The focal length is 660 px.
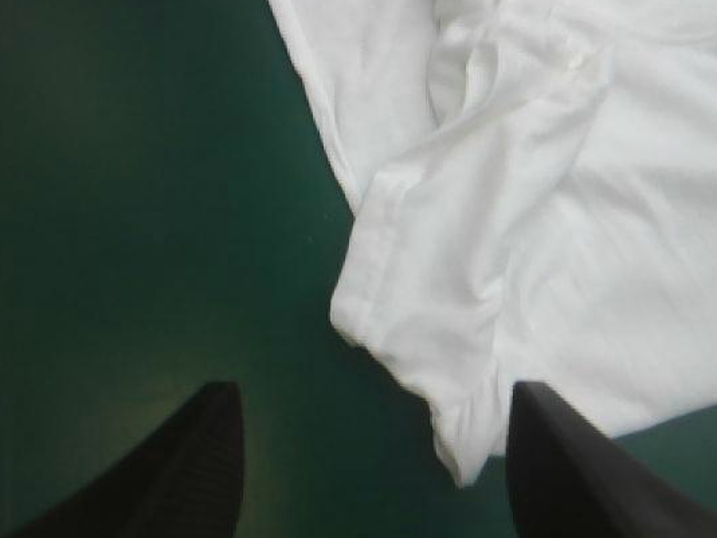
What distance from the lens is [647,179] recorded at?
0.968 ft

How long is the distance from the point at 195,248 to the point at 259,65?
0.318 ft

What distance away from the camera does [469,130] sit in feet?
0.923

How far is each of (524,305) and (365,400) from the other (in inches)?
3.32

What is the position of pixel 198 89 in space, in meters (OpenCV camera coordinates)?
(-0.080, -0.090, 0.333)

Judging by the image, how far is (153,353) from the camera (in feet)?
1.060

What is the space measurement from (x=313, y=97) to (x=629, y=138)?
0.486ft

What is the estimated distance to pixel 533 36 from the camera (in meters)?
0.285

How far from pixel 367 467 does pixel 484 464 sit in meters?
0.053

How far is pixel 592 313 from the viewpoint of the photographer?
0.962 ft

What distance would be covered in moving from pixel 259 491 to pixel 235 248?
0.114 meters

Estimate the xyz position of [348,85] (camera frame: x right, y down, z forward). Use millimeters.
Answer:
(-5, -89, 320)

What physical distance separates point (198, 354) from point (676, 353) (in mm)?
216

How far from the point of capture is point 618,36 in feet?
0.990

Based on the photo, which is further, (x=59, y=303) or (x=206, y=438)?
(x=59, y=303)

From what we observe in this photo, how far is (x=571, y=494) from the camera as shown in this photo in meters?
0.087

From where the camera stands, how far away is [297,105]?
0.325 meters

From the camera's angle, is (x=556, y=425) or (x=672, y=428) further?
(x=672, y=428)

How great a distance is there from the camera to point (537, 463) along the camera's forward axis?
101 mm

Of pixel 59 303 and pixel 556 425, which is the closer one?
pixel 556 425

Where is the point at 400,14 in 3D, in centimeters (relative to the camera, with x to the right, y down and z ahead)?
(2.1, -12.4, 32.1)
